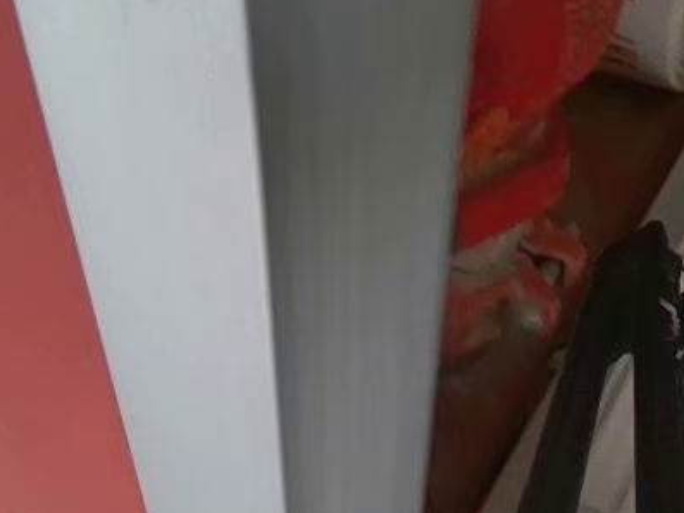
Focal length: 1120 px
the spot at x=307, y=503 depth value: 16.3 cm.
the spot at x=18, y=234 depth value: 14.8 cm.
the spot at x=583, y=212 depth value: 54.1 cm.
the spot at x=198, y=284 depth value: 13.4 cm.
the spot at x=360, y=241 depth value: 14.0 cm.
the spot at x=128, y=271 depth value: 14.0 cm.
